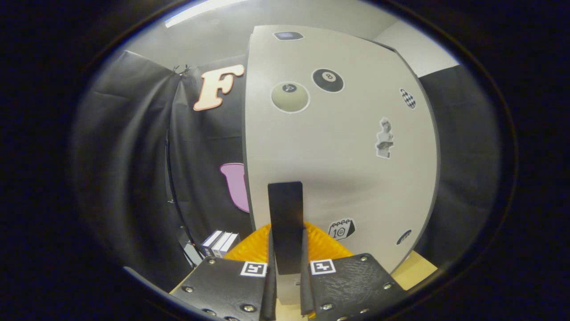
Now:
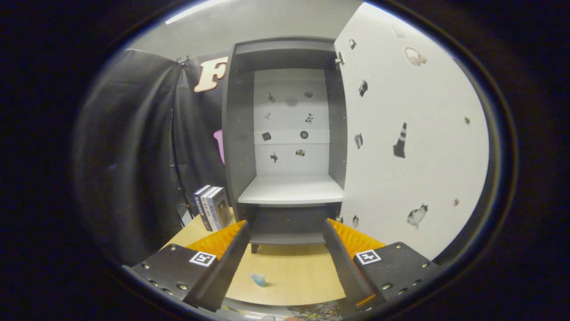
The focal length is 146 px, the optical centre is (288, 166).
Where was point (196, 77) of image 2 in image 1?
[196, 91]
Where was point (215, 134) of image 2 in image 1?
[223, 168]
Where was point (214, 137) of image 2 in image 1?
[221, 171]
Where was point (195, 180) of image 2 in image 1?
[201, 221]
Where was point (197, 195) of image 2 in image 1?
[208, 246]
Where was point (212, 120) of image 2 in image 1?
[217, 148]
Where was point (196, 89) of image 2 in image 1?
[195, 107]
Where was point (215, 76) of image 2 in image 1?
[220, 90]
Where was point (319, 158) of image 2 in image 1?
hidden
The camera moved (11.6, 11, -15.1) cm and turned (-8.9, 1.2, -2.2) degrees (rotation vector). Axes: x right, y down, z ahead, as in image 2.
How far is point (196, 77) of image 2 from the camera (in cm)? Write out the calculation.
Match in image 1: (196, 91)
Lens distortion: too large to triangulate
Depth by eye ≈ 64.4 cm
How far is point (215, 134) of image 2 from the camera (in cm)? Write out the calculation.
Match in image 1: (223, 168)
Lens distortion: too large to triangulate
Depth by eye ≈ 75.3 cm
